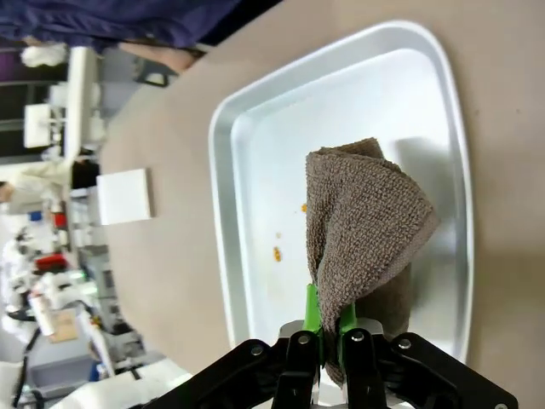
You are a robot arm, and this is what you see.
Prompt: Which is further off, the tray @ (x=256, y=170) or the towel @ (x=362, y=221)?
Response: The tray, it's more distant.

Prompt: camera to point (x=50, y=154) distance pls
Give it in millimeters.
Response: Depth: 4162mm.

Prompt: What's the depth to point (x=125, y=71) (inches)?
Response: About 118.2in.

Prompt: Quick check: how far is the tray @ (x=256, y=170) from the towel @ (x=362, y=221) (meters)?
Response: It comes to 0.256m.

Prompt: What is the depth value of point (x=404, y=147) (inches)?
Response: Looks like 8.9in.

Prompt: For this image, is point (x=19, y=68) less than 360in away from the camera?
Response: yes

